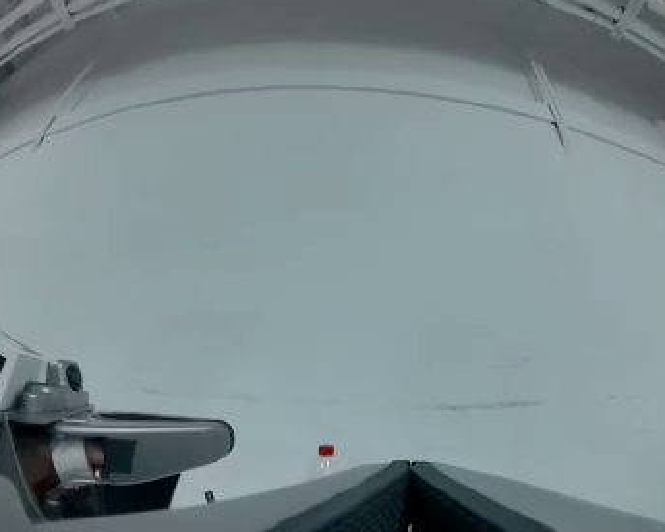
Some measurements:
Okay, the spot at (594, 99) versus the spot at (207, 476): which one's closer to the camera?
spot at (207, 476)

Looking at this photo, what's the depth of the spot at (588, 331) (mm)? Just the number.
566

From where the camera is, is the spot at (600, 149) the more distant one compared to the spot at (416, 376)?
Yes

